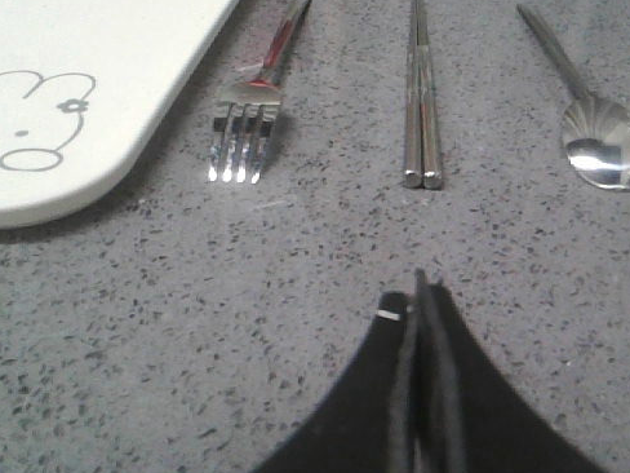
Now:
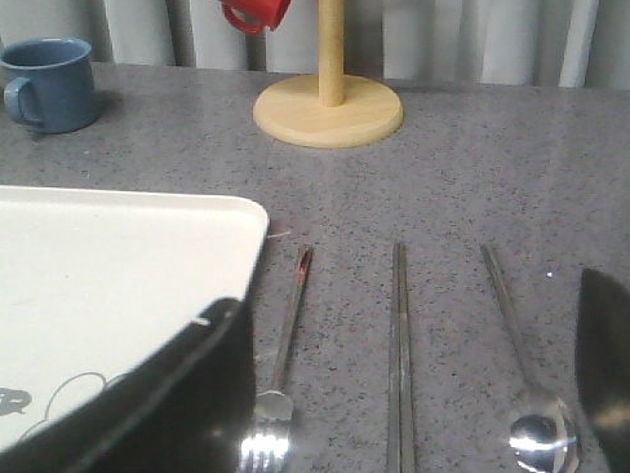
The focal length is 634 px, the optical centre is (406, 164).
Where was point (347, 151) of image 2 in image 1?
out of view
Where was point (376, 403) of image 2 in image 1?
[389, 117]
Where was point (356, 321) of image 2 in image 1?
[365, 53]
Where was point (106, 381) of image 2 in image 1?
[43, 78]
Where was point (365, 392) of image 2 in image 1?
[376, 107]
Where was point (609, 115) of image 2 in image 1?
out of view
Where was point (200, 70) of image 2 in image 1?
out of view
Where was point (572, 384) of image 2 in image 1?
out of view
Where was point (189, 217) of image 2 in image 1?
out of view
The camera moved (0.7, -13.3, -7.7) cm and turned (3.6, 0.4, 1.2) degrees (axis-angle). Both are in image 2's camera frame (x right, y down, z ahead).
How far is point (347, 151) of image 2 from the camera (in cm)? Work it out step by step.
Match in image 1: out of view, so can't triangulate
Estimated depth ≈ 57.4 cm
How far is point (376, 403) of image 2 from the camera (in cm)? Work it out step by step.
Match in image 1: (389, 117)
Lens distortion: small
With the camera's turn undone = (389, 117) rotated by (-3.6, -0.4, -1.2) degrees = (384, 157)
Parallax in y = 157 - 403 = -246 px
Pixels from centre = 157 - 164 = -7 px
Depth = (focal length * move down - pixels from centre * move ahead) / parallax = (634 * (-13.3) - (-7) * (-7.7)) / (-246) = (-8432.2 - 53.9) / (-246) = -8486.1 / (-246) = 34.5 cm
